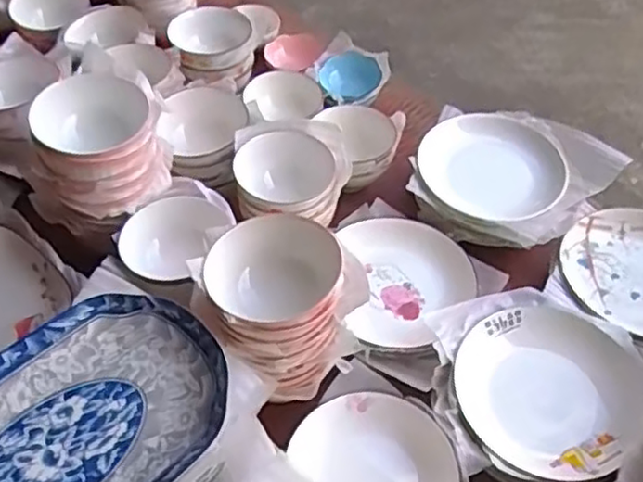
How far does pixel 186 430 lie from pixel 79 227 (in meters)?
0.343

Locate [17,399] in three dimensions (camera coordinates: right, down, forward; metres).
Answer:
(-0.266, 0.138, 0.593)

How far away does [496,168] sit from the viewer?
92.7 cm

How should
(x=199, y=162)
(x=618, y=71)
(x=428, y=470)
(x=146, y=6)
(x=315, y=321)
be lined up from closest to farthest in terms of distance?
(x=315, y=321) < (x=428, y=470) < (x=199, y=162) < (x=146, y=6) < (x=618, y=71)

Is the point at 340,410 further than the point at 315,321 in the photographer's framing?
Yes

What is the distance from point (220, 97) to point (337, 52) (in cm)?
25.6

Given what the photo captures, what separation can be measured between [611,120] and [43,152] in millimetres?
1568

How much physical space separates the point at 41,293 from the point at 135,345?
213 millimetres

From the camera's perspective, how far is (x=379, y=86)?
108.6 cm

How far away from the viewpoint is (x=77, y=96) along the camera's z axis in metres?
0.774

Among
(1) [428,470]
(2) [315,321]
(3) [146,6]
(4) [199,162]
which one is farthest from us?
(3) [146,6]

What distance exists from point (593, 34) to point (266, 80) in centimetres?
142.0

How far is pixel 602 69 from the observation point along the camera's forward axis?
6.463 feet

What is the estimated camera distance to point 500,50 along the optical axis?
2082 mm

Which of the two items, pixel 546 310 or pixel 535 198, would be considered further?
pixel 535 198

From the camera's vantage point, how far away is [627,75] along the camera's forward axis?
1962 millimetres

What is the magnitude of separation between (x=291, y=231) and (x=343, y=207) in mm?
303

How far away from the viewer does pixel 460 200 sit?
0.929 m

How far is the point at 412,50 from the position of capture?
214.0 cm

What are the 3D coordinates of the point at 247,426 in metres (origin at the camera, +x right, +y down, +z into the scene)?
(-0.063, 0.159, 0.580)

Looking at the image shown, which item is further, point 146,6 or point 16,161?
point 146,6

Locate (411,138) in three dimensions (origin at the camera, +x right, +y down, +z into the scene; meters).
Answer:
(0.144, -0.164, 1.083)

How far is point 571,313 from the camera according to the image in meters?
0.775
